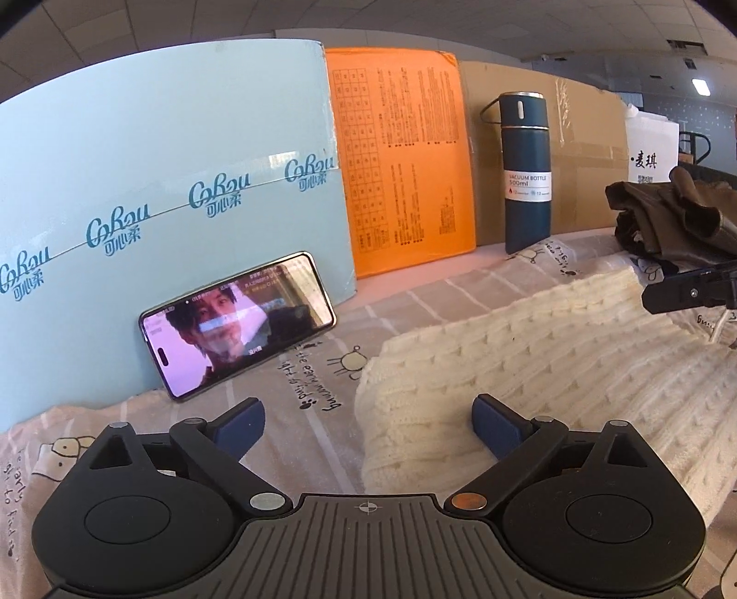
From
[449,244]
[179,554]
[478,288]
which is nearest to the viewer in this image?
[179,554]

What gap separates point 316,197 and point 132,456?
278mm

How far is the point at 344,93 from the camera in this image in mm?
330

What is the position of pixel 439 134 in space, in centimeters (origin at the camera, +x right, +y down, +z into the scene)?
(8.8, -22.8, 38.4)

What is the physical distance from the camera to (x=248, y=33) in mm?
2630

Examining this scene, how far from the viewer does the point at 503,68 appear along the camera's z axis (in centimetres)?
37.9

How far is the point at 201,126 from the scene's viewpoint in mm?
215

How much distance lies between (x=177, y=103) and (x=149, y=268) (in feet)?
0.43

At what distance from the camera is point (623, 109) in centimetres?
45.4

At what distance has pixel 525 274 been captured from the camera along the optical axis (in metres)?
0.34

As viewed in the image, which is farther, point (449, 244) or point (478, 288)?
point (449, 244)

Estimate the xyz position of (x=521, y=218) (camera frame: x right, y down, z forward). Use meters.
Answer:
(0.198, -0.128, 0.406)

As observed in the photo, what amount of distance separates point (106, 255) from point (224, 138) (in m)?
0.13

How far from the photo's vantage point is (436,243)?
43.9cm

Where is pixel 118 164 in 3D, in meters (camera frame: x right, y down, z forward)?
(-0.181, -0.110, 0.182)

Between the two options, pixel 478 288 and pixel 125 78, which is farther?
pixel 478 288

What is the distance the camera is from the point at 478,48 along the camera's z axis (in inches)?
146.18

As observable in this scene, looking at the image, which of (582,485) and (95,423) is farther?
(95,423)

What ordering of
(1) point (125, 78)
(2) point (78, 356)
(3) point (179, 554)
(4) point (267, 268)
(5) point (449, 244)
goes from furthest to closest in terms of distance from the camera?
1. (5) point (449, 244)
2. (4) point (267, 268)
3. (2) point (78, 356)
4. (1) point (125, 78)
5. (3) point (179, 554)

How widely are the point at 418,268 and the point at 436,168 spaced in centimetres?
13.2

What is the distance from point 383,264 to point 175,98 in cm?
30.3

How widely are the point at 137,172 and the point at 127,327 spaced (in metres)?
0.12

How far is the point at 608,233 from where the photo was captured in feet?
1.63
